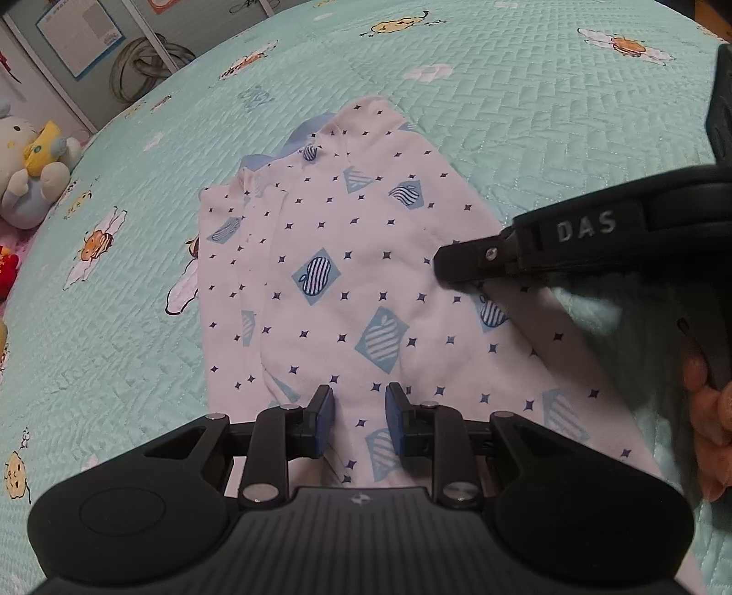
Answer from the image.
Let me check the distance from the mint quilted bedspread at x=526, y=115 to the spot at pixel x=201, y=266. A rough figure will do. It may not be in the frame, in which case answer "unknown". Answer: About 0.28 m.
between the spot at pixel x=617, y=352 and the white garment at x=362, y=284 which is further from camera
It may not be in the frame, in which case answer "unknown". Answer: The white garment at x=362, y=284 is deeper.
